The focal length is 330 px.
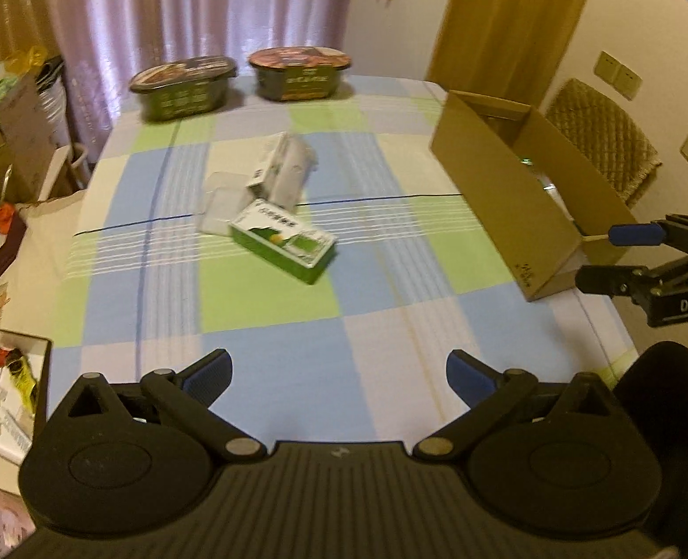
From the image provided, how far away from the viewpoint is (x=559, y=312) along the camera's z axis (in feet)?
1.29

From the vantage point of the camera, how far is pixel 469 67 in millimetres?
751

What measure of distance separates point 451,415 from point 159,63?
166.3 cm

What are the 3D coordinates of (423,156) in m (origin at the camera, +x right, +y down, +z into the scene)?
(0.141, -0.218, 0.546)

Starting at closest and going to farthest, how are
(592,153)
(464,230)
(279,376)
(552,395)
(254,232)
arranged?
(552,395) → (279,376) → (254,232) → (464,230) → (592,153)

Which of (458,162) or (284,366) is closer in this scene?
(284,366)

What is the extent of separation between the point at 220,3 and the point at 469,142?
4.437ft

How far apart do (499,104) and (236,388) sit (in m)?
0.60

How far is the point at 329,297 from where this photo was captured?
359 mm

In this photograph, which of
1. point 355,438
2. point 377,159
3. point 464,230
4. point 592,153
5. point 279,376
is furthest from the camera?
point 592,153

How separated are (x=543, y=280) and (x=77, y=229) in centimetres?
63.2

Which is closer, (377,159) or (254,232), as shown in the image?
(254,232)

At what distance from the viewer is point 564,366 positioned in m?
0.35

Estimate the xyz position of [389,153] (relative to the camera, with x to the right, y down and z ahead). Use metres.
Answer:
(0.079, -0.215, 0.533)

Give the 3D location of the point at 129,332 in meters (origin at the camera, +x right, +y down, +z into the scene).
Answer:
(-0.228, 0.058, 0.293)

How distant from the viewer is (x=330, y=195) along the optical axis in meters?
0.45

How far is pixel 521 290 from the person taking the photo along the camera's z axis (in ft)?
1.33

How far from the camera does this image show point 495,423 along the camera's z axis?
0.07 m

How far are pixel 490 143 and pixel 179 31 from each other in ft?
4.72

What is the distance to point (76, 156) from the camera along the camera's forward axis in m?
1.16

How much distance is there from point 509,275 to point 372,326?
8.68 inches

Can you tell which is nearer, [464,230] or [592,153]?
[464,230]

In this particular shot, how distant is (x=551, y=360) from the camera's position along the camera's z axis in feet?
1.15
